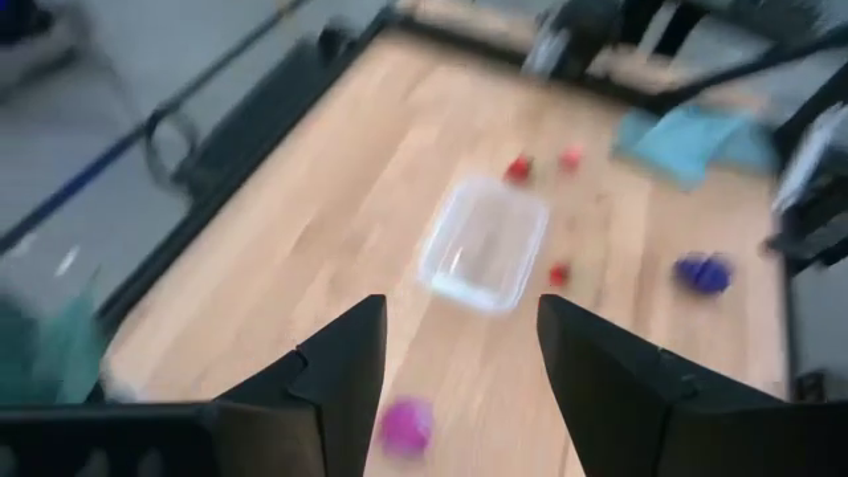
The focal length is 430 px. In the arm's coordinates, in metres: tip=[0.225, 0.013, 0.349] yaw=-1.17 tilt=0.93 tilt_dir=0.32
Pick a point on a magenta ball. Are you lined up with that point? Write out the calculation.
Magenta ball: at (407, 416)
Where the gripper would land, going straight down: (400, 465)
Error right in the image ≈ 0.004 m
Error up in the image ≈ 0.037 m
Image right, in the arm's axes = (cos(yaw), sin(yaw)) = (cos(-1.17), sin(-1.17)) = (0.390, -0.921)
Image up, in the arm's axes = (-sin(yaw), cos(yaw)) = (0.921, 0.390)
Move = error right · image right + error up · image up = 0.004 · (0.390, -0.921) + 0.037 · (0.921, 0.390) = (0.036, 0.011) m
Target = tip + move = (0.225, 0.013) + (0.036, 0.011) = (0.261, 0.024) m
Length of the move = √(0.036² + 0.011²) = 0.038 m
Lined up (within 0.02 m)? 0.038 ≥ 0.02, so no
